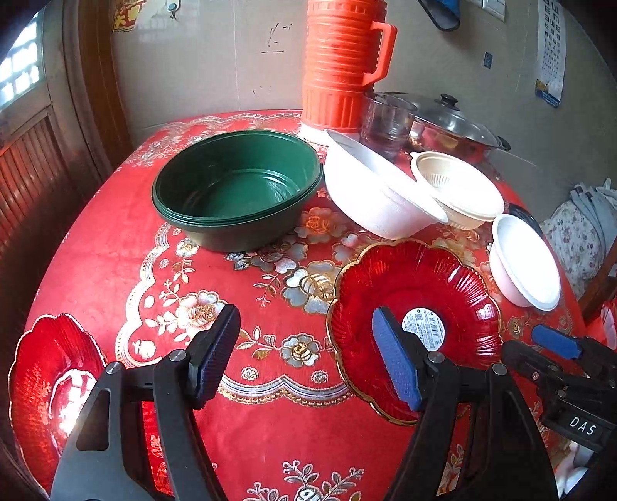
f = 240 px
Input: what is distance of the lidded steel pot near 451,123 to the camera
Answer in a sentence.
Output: The camera is separated from the lidded steel pot near 451,123 by 0.41 metres.
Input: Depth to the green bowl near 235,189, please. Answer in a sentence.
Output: From the lens, the green bowl near 235,189 is about 0.28 metres away.
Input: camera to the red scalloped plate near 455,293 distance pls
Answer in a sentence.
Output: In this image, the depth of the red scalloped plate near 455,293 is roughly 0.19 metres.
